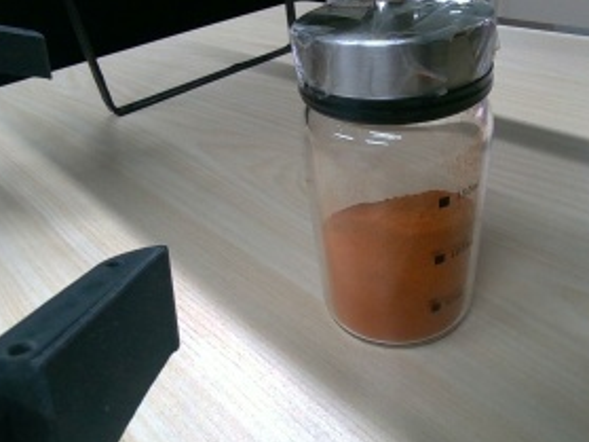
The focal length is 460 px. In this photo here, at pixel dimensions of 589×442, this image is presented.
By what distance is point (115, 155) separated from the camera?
15.68 inches

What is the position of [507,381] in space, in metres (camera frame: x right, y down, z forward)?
(0.087, 0.066, 0.178)

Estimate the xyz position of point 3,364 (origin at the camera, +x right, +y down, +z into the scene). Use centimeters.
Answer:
(-3.4, 1.7, 5.8)

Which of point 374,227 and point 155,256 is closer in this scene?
point 155,256

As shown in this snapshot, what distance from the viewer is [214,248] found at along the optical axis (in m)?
0.279

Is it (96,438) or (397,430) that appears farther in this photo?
(397,430)

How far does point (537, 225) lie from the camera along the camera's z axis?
10.02 inches

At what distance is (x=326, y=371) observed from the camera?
0.646 ft

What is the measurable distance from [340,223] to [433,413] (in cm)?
8.3

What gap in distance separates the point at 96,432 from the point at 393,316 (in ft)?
0.459

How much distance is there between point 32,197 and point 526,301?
33.9 centimetres

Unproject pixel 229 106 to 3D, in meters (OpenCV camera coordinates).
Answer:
(-0.062, -0.111, 0.458)

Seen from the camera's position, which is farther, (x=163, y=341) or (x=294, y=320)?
(x=294, y=320)

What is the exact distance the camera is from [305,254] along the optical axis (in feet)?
0.860

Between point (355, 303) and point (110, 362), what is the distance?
0.445ft

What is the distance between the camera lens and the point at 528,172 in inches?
11.87

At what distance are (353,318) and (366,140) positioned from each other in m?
0.085

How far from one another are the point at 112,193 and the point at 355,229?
0.234 m

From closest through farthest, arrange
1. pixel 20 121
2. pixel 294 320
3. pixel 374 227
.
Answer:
1. pixel 374 227
2. pixel 294 320
3. pixel 20 121

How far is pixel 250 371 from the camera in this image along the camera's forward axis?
0.203m

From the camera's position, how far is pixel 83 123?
1.517ft

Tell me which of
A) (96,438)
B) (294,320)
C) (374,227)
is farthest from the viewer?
(294,320)

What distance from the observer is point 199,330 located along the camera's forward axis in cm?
22.7
